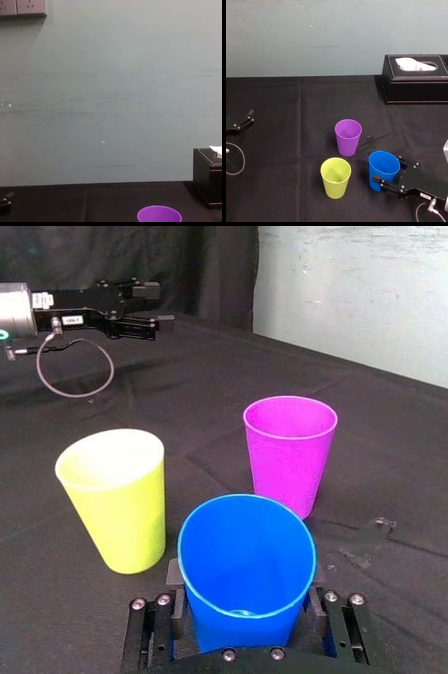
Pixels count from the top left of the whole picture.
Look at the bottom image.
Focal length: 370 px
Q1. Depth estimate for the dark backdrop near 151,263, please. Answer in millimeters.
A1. 836 millimeters

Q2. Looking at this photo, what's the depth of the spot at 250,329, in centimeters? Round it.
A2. 90 centimeters

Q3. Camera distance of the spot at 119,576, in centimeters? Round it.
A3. 24 centimeters

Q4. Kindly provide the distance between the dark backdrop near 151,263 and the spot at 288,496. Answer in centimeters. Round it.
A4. 76 centimeters

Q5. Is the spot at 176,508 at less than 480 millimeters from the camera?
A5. Yes

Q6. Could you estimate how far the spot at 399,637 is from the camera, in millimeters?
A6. 203 millimeters

